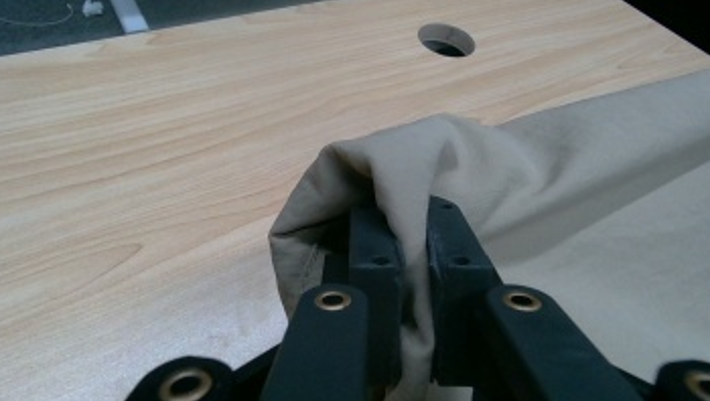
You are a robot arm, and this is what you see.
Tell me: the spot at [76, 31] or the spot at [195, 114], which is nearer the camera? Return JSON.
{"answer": "spot at [195, 114]"}
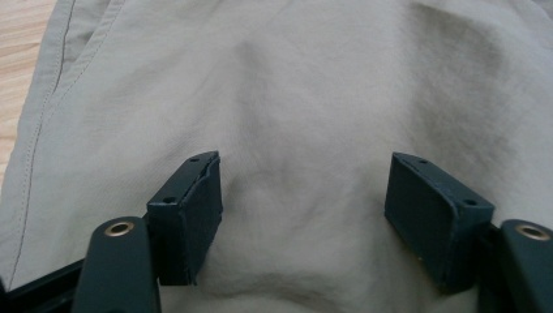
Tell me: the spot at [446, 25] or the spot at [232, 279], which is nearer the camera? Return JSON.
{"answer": "spot at [232, 279]"}
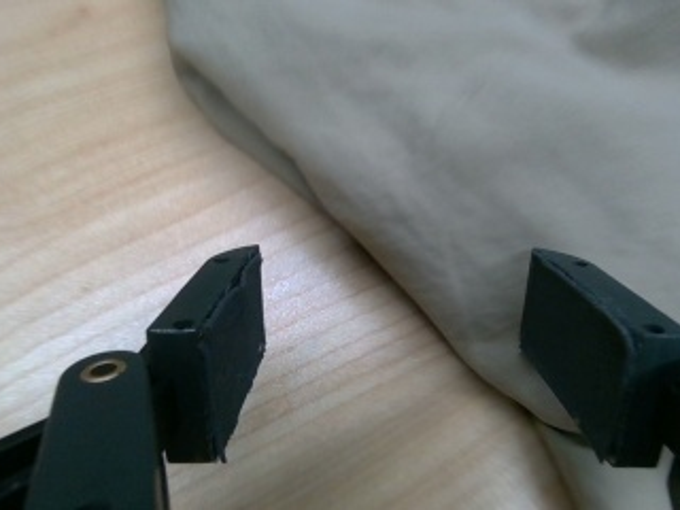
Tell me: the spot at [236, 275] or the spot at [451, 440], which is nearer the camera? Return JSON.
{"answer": "spot at [236, 275]"}
